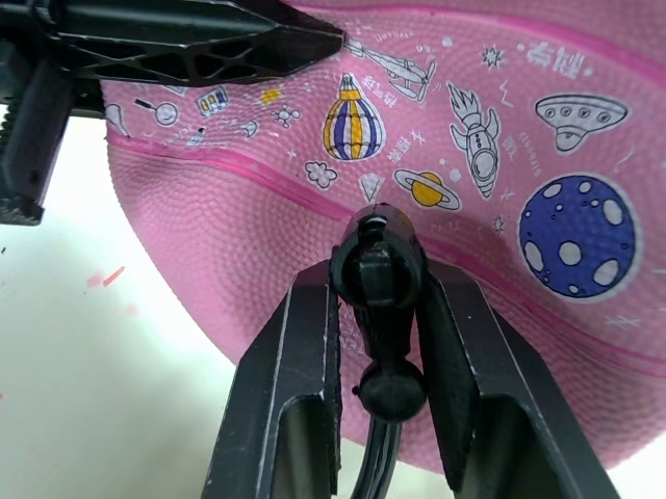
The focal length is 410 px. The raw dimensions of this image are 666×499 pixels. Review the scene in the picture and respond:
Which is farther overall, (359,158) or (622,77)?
(359,158)

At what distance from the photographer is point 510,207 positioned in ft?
0.33

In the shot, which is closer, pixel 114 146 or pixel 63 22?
pixel 63 22

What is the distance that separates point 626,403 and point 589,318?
18 millimetres

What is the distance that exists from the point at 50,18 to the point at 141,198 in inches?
2.00

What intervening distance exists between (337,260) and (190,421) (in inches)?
5.96

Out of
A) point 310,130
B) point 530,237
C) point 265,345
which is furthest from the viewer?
point 310,130

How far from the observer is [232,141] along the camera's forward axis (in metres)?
0.12

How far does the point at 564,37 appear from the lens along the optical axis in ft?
0.26

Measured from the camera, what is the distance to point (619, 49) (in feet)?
0.25

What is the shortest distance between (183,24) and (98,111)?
41mm

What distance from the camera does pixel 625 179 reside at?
0.08 meters

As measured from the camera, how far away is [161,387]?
7.92 inches

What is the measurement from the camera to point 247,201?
120 mm

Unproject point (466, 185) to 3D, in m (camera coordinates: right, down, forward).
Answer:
(0.036, -0.017, 0.110)

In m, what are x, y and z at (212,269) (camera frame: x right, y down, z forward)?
(-0.036, 0.007, 0.121)

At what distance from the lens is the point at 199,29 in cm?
10.0
